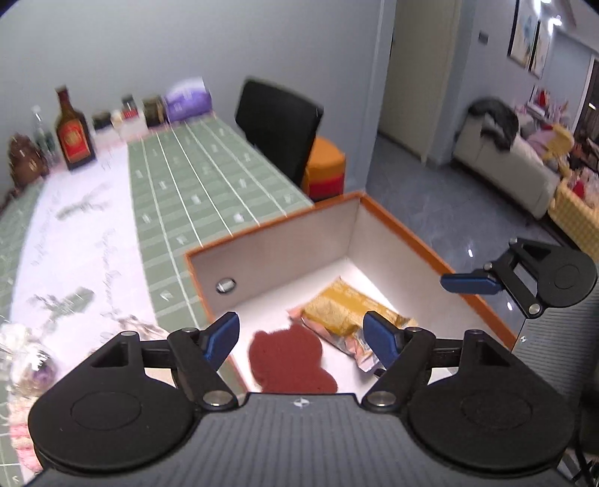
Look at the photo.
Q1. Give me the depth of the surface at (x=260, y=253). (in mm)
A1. 298 millimetres

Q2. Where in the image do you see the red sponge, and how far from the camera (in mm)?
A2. (x=290, y=360), 260 millimetres

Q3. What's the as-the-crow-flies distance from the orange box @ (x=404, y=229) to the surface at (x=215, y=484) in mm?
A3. 291 millimetres

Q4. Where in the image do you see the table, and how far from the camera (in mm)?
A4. (x=75, y=240), 400 millimetres

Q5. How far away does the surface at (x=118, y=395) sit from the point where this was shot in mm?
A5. 52 millimetres

